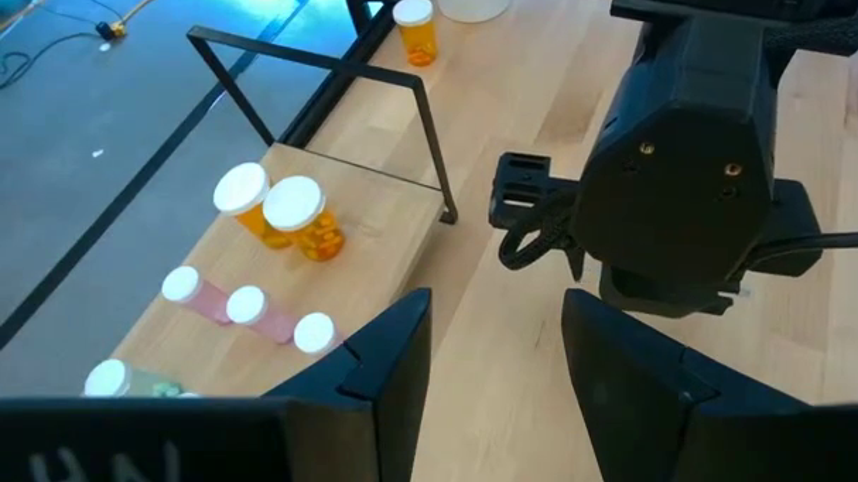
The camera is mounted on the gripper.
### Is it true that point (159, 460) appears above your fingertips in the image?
No.

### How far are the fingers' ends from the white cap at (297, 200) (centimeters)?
Approx. 27.3cm.

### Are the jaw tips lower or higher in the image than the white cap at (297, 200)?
Lower.

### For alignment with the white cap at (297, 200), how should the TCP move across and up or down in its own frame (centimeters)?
Left 13.1cm, then down 3.7cm.

